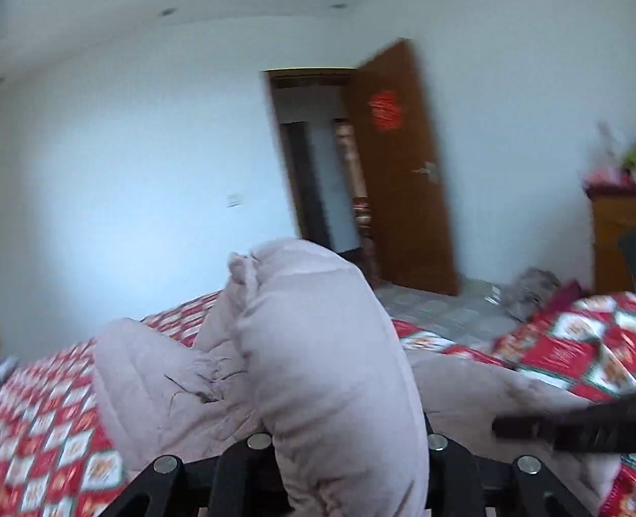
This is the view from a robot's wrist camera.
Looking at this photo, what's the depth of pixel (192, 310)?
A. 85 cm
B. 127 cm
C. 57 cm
B. 127 cm

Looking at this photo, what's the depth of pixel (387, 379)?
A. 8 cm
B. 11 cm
A. 8 cm

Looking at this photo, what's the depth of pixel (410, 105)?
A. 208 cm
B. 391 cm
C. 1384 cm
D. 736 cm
A. 208 cm

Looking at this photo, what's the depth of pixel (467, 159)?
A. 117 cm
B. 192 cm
B. 192 cm

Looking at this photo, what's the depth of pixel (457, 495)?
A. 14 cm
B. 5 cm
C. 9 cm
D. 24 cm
B. 5 cm

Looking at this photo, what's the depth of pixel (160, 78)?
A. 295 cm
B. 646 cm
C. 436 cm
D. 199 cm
D. 199 cm

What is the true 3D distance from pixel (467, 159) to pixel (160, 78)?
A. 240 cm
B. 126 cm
A. 240 cm

